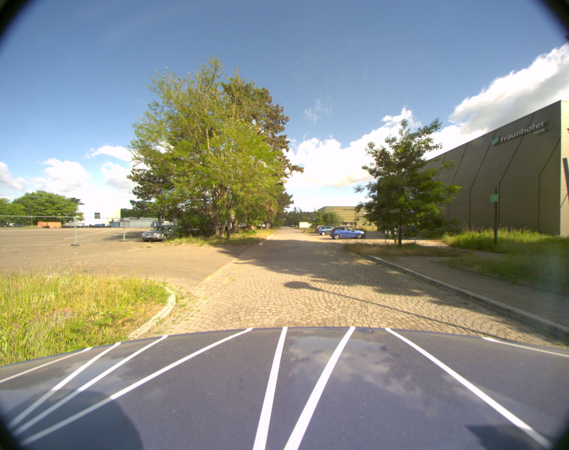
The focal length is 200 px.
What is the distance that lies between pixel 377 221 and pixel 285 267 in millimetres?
6769

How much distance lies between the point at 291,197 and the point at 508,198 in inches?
1443

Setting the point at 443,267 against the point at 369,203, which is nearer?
the point at 443,267

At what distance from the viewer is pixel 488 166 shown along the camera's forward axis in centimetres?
1869

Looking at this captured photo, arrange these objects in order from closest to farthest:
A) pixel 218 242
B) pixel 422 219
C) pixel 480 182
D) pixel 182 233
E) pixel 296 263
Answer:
1. pixel 296 263
2. pixel 422 219
3. pixel 218 242
4. pixel 182 233
5. pixel 480 182

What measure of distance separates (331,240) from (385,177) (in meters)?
12.7

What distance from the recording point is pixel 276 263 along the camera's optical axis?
28.1 ft

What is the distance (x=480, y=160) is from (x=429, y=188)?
15.4 meters

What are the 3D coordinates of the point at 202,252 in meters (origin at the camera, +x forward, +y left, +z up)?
(12.01, 5.03, -1.51)

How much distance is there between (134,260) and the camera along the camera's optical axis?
923 cm

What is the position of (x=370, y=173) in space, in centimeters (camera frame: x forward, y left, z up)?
(1307, -555, 349)

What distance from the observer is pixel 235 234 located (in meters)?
24.8

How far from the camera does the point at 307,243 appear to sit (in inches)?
694

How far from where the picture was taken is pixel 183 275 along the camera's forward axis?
6.67 metres

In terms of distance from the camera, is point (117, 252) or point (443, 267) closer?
point (443, 267)

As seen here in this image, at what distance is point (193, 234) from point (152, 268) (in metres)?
10.1

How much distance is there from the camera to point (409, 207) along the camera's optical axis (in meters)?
9.66

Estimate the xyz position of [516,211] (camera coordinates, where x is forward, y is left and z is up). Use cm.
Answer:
(1644, -1900, 132)

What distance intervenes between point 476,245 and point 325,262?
10912 mm

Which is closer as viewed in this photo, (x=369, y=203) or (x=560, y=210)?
(x=369, y=203)

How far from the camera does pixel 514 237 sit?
1363 centimetres

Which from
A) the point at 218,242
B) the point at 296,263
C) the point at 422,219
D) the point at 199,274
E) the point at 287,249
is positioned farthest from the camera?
the point at 218,242

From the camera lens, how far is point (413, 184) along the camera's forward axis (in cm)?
1082
